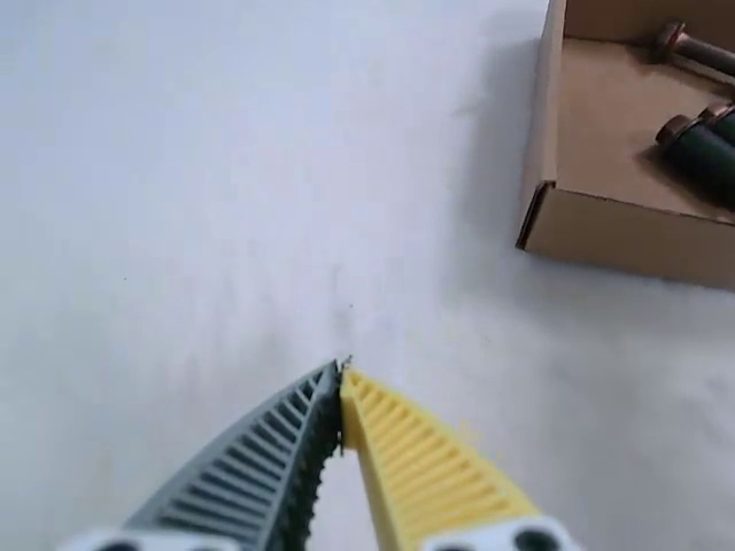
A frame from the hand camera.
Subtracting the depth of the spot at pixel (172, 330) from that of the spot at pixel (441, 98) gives 5 centimetres.
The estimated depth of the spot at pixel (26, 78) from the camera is 31 centimetres.
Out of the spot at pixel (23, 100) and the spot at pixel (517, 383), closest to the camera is the spot at pixel (517, 383).
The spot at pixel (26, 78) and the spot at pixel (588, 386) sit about 34 centimetres from each other.
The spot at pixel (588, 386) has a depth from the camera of 17 centimetres.
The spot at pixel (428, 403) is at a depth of 18 centimetres.
